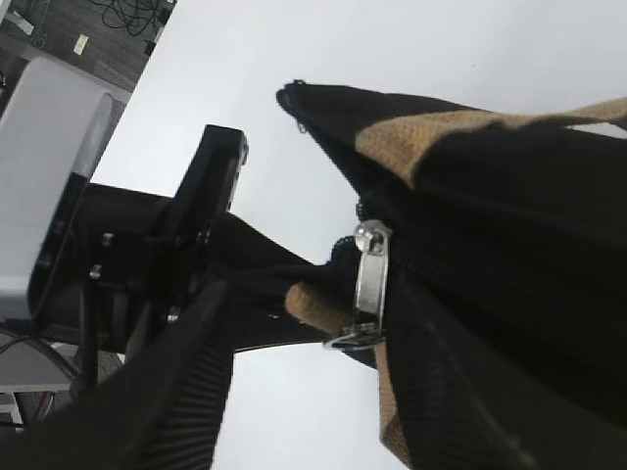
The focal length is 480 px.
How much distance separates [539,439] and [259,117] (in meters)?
0.432

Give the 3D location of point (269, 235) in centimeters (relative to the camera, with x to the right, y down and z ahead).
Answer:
(-4.0, 1.6, 42.1)

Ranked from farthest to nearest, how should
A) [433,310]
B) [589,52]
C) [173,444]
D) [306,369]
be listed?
[306,369]
[589,52]
[433,310]
[173,444]

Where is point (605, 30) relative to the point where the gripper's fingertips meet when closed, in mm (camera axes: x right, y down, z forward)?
(167, -132, 155)

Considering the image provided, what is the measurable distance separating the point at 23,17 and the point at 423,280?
389.9 cm

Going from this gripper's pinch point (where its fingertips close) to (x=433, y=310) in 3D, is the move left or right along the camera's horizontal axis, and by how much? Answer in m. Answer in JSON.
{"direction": "right", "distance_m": 0.026}

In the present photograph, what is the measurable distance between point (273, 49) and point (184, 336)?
0.429 metres

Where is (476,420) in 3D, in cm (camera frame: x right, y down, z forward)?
(2.2, 2.8, 6.6)

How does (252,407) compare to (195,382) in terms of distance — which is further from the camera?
(252,407)

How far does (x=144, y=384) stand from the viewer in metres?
0.075

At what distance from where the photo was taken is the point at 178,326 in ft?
0.307

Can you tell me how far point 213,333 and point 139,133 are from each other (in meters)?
0.573

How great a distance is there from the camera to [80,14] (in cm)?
301.5

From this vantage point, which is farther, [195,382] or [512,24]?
[512,24]

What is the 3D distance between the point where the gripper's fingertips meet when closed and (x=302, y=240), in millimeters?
274

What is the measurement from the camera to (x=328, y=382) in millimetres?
346

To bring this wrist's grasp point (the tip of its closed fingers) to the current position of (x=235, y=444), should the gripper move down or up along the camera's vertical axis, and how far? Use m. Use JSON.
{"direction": "down", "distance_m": 0.158}

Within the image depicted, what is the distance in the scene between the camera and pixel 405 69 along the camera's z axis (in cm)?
36.5

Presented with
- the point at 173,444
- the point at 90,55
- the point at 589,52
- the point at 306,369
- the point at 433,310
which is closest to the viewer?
the point at 173,444

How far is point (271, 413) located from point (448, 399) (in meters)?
0.325

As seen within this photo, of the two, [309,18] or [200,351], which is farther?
[309,18]

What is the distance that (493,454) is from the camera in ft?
0.197

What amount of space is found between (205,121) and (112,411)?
19.10 inches

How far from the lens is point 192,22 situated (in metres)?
0.592

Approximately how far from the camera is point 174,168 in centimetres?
54.5

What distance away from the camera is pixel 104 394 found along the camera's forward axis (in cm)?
7.2

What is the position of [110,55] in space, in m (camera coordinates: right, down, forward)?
(-1.123, -0.886, 2.649)
